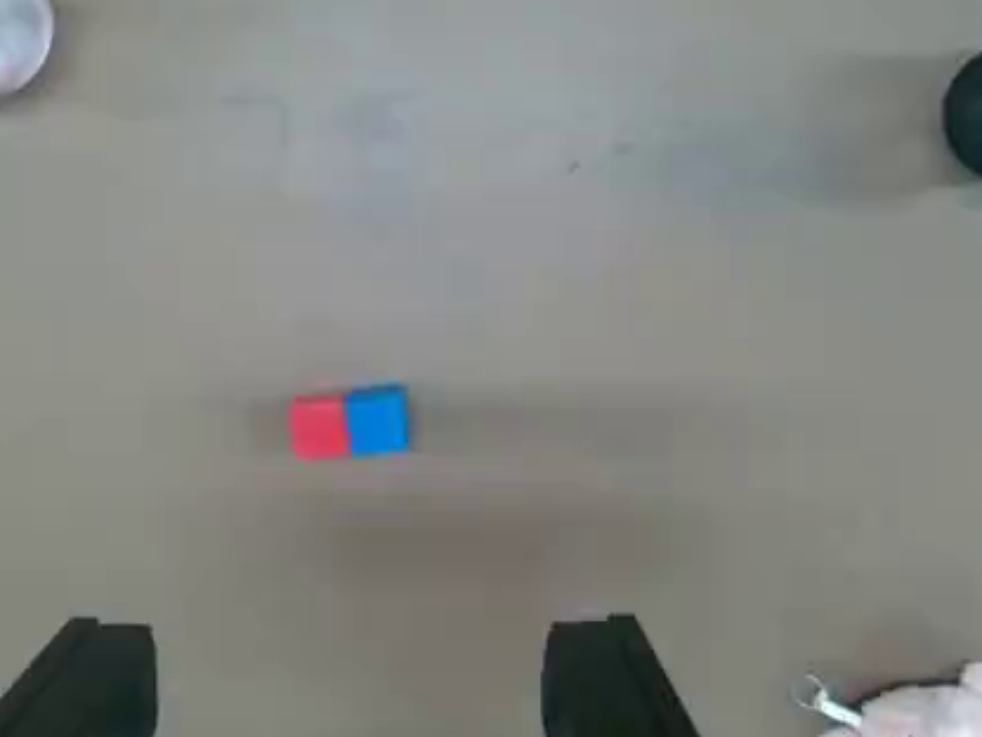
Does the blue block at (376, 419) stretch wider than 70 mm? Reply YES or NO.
NO.
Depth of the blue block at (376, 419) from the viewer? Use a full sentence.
The blue block at (376, 419) sits 564 mm from the camera.
